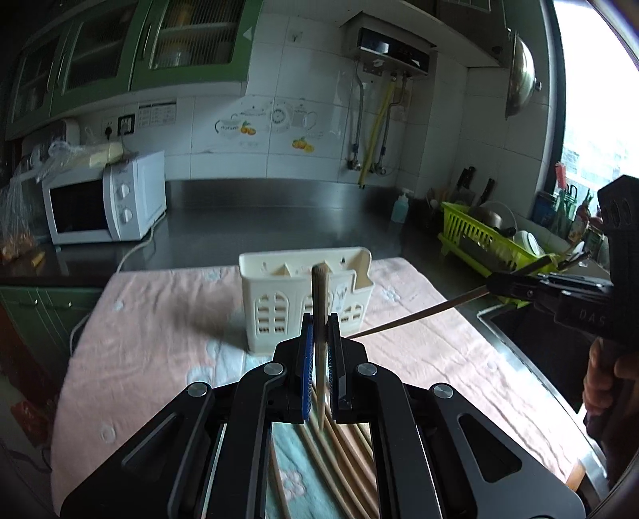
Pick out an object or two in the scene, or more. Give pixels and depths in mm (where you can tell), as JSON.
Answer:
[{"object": "sink", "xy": [547, 343]}, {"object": "cream utensil holder", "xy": [304, 298], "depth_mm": 316}, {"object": "green dish rack", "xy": [487, 240], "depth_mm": 646}, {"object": "soap bottle", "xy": [400, 208], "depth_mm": 1070}, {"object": "white microwave", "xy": [104, 204]}, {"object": "steel counter", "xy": [280, 216], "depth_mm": 946}]

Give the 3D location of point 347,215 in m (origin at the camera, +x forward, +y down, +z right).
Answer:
(1.079, -0.189, 0.111)

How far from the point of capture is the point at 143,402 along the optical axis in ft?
0.727

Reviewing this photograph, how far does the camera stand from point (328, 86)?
0.875 m

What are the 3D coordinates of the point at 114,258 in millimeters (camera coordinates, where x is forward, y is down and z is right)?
(512, 0, -586)

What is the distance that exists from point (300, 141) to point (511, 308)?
101.5 centimetres

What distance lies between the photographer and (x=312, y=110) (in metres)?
0.917

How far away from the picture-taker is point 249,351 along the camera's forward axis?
0.351 m

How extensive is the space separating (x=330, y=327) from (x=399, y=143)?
121.2cm

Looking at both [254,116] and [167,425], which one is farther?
[254,116]

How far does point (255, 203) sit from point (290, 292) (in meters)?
0.808

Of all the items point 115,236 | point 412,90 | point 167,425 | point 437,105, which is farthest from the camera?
point 412,90

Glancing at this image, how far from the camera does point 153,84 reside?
1.435ft

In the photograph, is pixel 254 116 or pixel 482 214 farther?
pixel 254 116

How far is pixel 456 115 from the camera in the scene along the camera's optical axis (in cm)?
93.5

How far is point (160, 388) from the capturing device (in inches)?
9.88

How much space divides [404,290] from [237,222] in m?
0.600

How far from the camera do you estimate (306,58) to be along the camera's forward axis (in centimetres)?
78.1
